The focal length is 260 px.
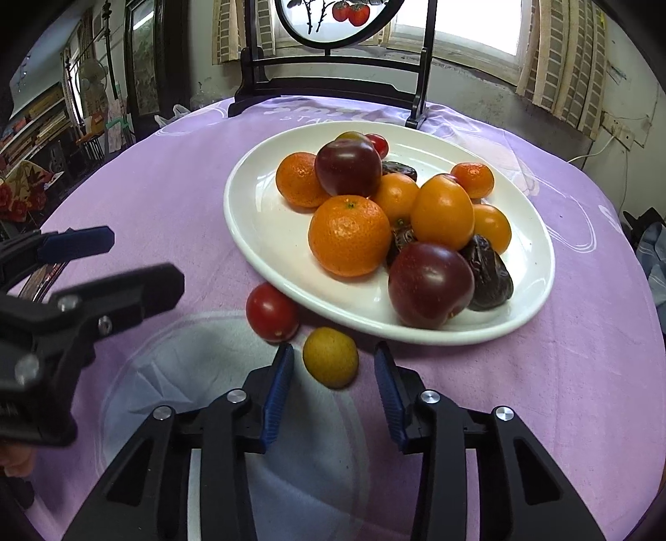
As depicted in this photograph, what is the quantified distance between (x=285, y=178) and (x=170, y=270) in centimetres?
11.3

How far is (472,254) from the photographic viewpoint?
0.385ft

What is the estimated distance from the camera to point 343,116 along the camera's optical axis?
1.086 feet

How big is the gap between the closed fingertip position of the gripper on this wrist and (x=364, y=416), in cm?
3.6

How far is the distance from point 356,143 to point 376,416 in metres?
0.14

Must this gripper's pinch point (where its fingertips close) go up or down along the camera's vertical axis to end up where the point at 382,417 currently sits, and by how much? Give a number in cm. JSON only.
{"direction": "down", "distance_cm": 2.6}

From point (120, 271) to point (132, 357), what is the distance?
0.08 m

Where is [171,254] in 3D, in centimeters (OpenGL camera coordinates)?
(-12.3, 2.2, -16.4)

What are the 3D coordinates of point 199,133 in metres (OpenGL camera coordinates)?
(-0.213, 0.237, -0.313)

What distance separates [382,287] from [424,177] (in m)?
0.15

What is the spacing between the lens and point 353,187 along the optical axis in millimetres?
137

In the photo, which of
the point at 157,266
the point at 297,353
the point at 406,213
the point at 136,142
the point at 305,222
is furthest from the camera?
the point at 136,142

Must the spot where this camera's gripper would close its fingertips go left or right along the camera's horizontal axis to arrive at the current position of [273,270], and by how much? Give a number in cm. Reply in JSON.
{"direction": "left", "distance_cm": 2.8}

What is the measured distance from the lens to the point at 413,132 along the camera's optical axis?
24.0 centimetres

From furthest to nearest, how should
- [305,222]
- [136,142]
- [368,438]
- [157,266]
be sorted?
[136,142]
[305,222]
[368,438]
[157,266]

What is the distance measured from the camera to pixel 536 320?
0.14 m

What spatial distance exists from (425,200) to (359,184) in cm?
4.0

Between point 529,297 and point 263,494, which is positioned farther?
point 529,297

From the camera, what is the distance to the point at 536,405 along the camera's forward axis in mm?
101

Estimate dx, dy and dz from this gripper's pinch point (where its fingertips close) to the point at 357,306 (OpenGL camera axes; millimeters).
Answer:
(11, 25, -4)

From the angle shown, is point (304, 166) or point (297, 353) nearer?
point (297, 353)

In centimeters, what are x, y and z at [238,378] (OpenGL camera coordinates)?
(-4.8, -4.7, -11.6)

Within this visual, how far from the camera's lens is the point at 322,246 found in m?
0.13

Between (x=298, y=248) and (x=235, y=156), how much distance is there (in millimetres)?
182

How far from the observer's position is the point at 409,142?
241 millimetres

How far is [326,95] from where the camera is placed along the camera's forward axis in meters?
0.37

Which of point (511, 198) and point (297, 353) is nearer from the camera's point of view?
point (297, 353)
